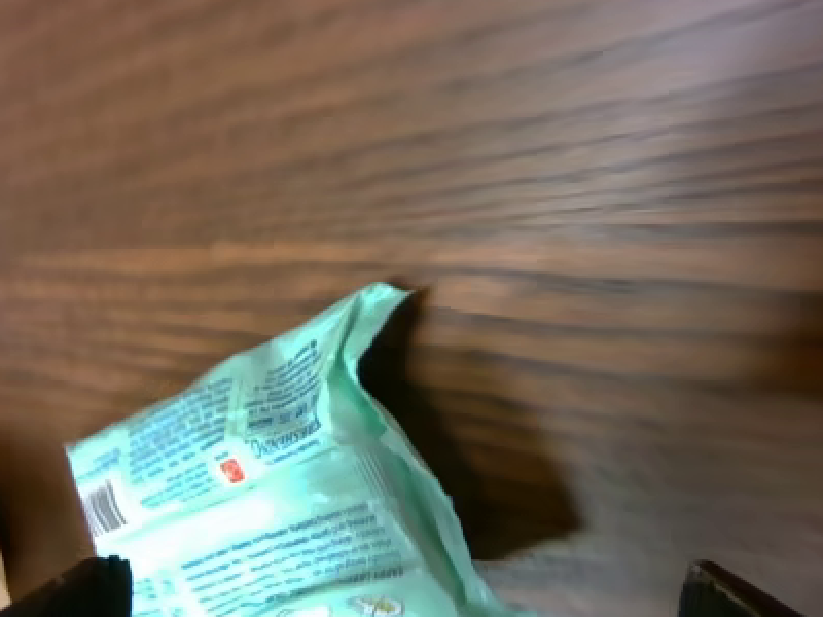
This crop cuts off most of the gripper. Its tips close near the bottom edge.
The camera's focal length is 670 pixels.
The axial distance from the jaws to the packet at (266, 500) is 0.04 metres.
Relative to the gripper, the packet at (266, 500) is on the left.
